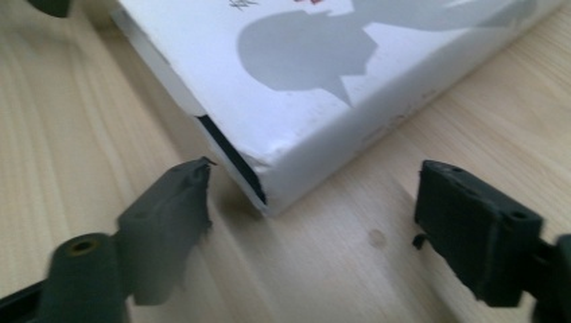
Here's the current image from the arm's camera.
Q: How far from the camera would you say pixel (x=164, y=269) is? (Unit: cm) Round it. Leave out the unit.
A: 6
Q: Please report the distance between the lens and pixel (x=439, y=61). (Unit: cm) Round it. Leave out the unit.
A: 9
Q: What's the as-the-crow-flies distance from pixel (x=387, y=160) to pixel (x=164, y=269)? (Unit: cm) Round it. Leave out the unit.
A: 9
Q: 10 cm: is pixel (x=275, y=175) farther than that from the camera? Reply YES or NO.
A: NO
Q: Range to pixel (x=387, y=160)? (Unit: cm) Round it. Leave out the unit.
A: 11
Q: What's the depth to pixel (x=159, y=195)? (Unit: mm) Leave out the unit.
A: 69
